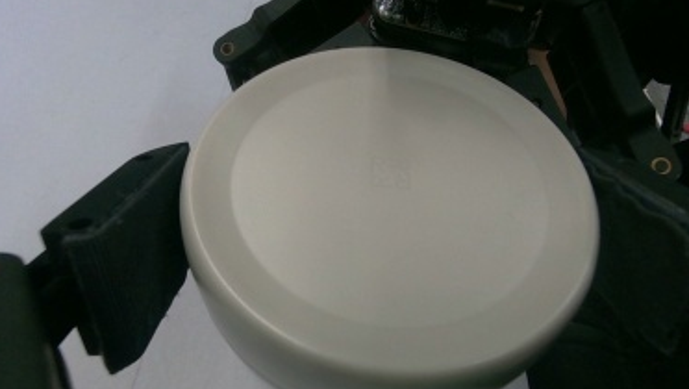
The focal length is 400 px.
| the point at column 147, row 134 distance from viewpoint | 28.5 centimeters. |
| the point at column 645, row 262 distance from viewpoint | 7.2 centimeters. |
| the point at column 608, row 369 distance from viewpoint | 20.5 centimeters. |
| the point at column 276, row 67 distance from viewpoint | 9.3 centimeters. |
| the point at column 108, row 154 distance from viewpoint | 27.3 centimeters. |
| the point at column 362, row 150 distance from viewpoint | 8.2 centimeters. |
